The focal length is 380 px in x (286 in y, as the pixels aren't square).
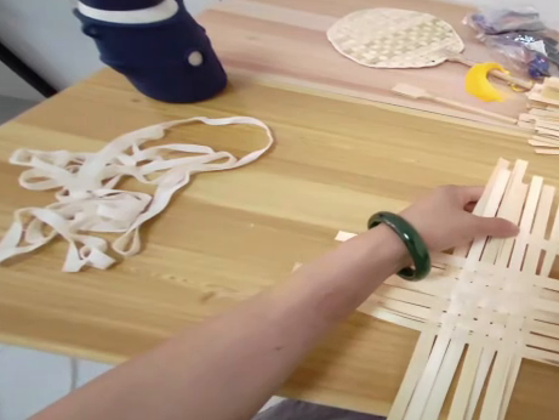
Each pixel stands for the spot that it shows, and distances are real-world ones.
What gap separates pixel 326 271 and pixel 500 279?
5.69 inches

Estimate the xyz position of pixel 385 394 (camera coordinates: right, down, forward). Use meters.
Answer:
(0.072, 0.179, 0.290)

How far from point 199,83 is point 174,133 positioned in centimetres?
8.0

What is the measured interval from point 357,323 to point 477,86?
16.74 inches

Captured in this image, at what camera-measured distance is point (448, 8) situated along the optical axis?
594 millimetres

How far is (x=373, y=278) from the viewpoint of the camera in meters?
0.257

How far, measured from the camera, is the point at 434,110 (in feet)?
1.496

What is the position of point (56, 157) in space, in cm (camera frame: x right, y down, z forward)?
(-19.1, -7.0, 50.2)

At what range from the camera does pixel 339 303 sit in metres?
0.251

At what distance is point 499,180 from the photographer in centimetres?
29.4

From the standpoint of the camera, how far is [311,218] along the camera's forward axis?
39.5 cm

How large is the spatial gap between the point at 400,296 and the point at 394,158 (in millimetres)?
202

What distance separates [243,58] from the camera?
1.950ft

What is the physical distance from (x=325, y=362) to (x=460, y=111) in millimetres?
386

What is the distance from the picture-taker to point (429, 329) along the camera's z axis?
0.287m

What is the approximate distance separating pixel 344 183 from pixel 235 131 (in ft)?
0.502

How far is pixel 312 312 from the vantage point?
245 millimetres

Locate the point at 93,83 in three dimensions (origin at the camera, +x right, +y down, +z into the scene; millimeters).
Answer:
(-200, -203, 595)
